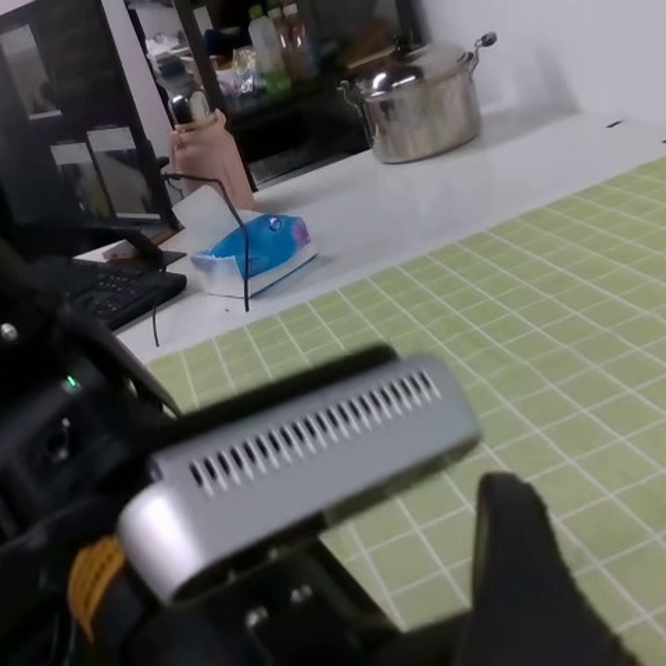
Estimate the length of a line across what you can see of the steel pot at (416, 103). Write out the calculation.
Real span ≈ 18.8 cm
Edges: (416, 50), (431, 155)
Apparent span = √((431 - 416)² + (155 - 50)²) = 106 px
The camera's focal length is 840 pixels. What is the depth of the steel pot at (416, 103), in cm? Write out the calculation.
Distance = focal length × real span / apparent span = 840 × 18.8 / 106 = 149.0 cm
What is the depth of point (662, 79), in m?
1.197
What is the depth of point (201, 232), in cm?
118.6
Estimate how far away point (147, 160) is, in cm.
113.5
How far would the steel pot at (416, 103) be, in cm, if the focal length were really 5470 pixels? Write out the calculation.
Distance = focal length × real span / apparent span = 5470 × 18.8 / 106 = 970.2 cm
